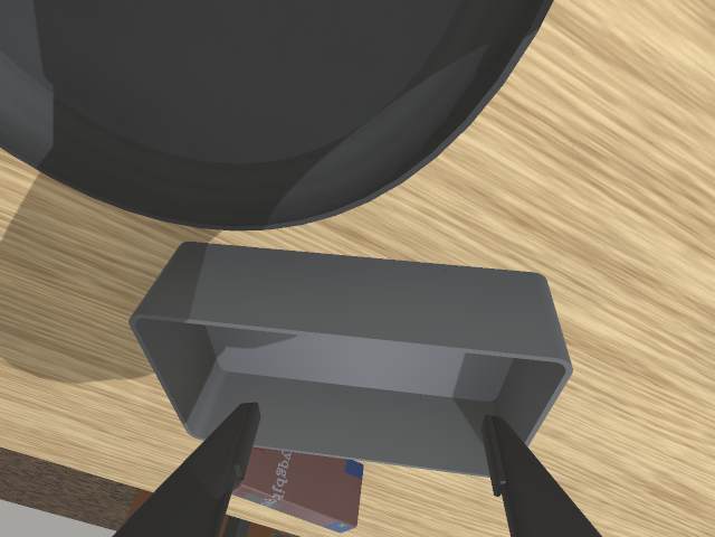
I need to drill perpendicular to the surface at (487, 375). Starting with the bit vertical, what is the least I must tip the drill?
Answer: roughly 0 degrees
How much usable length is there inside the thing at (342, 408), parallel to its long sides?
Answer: roughly 15.3 cm
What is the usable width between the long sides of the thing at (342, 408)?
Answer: roughly 9.1 cm
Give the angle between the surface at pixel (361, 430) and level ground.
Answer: roughly 90 degrees
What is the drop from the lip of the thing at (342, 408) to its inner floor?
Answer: roughly 4.0 cm
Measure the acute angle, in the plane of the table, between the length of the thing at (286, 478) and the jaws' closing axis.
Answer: roughly 34 degrees
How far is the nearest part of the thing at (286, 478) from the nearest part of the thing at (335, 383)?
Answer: roughly 5.4 cm
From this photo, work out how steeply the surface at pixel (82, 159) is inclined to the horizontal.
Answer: roughly 49 degrees
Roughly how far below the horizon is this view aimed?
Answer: roughly 47 degrees
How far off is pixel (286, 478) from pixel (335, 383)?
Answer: roughly 8.3 cm
